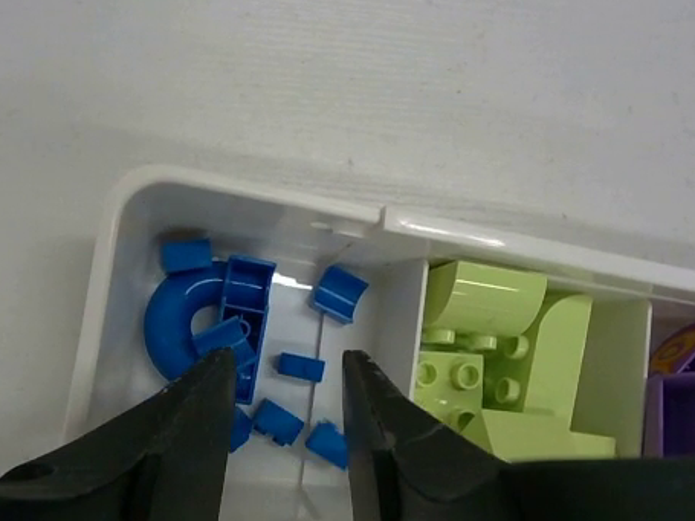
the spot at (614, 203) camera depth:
26.8 cm.
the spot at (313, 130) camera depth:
23.4 cm.
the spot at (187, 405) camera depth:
10.2 cm.
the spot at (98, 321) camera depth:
14.6 cm.
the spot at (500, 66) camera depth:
26.2 cm.
